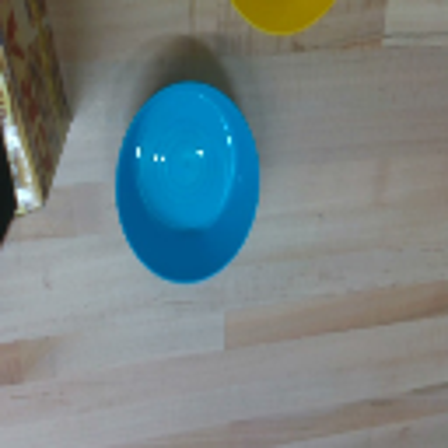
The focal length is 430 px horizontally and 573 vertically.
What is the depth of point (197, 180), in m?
0.409
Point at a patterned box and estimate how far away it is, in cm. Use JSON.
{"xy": [33, 96], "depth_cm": 27.6}
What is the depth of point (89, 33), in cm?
36.5
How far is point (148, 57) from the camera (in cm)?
37.8
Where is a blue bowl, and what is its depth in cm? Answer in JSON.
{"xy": [187, 183], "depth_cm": 40.7}
